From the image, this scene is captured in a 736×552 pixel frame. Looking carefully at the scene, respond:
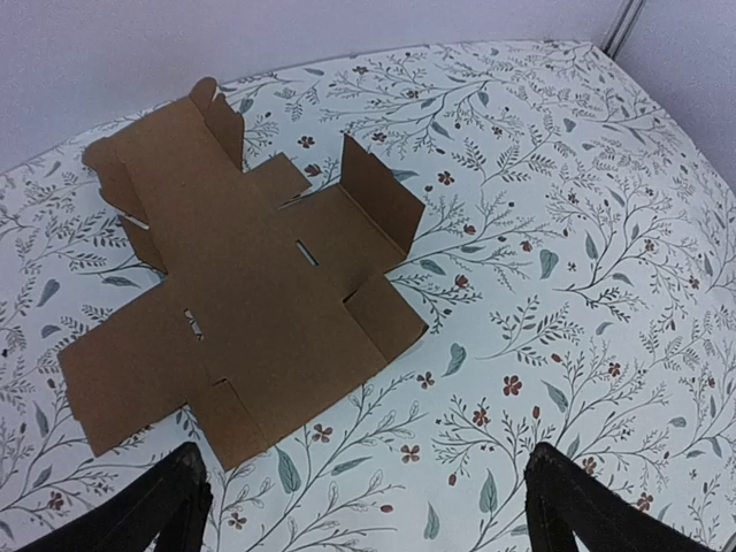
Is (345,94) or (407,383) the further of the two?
(345,94)

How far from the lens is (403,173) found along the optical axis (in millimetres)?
364

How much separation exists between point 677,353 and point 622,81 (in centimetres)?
48.3

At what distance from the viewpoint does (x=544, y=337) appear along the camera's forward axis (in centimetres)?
29.5

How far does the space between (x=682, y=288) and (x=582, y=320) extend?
0.527ft

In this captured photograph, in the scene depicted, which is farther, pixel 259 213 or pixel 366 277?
pixel 259 213

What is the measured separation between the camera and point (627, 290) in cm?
32.3

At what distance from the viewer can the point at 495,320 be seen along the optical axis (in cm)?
30.0

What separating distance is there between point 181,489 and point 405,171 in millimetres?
335

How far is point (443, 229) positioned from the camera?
337 millimetres

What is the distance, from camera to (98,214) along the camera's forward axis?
31.9 cm

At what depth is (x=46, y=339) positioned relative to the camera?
258mm

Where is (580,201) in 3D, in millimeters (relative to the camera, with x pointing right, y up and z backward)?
(229, 72, -369)

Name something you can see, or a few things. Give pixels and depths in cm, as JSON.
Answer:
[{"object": "paper box", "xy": [247, 304], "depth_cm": 29.0}]

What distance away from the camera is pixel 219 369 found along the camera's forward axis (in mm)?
264

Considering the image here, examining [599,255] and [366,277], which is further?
[599,255]

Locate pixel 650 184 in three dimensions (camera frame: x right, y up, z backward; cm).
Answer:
(36.3, 10.8, -39.9)

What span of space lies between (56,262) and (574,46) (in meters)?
0.81
